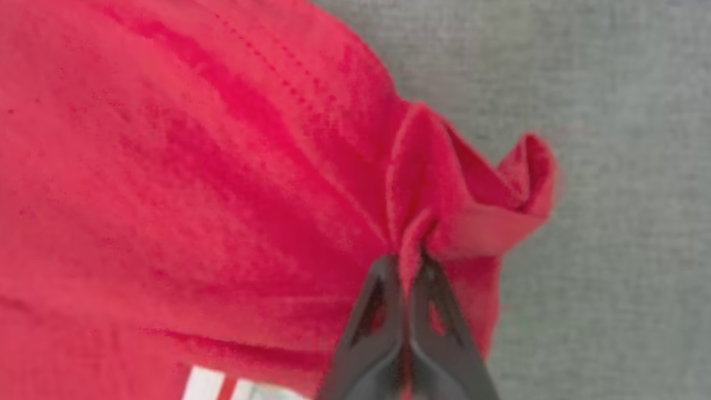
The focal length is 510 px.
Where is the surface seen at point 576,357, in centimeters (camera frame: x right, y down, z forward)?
(6.4, 4.6, 13.8)

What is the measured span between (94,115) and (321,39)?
0.063 metres

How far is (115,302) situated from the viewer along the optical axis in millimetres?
140

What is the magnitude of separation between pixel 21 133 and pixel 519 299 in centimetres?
14.2

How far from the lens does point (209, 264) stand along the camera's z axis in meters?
0.136

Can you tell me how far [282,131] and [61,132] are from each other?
6.1 centimetres

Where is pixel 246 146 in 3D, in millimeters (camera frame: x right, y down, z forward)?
(-27, -13, 130)

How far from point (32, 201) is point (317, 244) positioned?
7.9 cm

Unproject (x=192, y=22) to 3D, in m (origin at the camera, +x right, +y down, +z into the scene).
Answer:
(-0.039, -0.043, 0.129)

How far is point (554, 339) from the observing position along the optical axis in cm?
13.8

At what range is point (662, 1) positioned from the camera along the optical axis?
0.124 meters

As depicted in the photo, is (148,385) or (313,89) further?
(148,385)

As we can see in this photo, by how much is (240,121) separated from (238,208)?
0.86 inches

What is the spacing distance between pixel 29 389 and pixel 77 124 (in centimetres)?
8.1

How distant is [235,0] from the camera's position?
128 millimetres

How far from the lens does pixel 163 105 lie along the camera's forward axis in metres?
0.133

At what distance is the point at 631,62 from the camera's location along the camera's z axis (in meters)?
0.126

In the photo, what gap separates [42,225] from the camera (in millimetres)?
141

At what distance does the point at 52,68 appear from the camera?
13.8 cm
